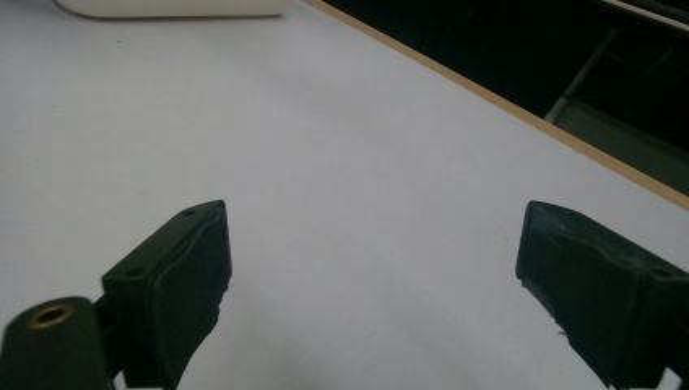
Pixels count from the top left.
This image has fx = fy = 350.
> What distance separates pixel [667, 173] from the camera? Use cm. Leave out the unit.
135.0
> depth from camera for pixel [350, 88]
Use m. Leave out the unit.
0.333
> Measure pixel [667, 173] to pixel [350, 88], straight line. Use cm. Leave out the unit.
160.2
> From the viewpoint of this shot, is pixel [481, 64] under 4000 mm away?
Yes.
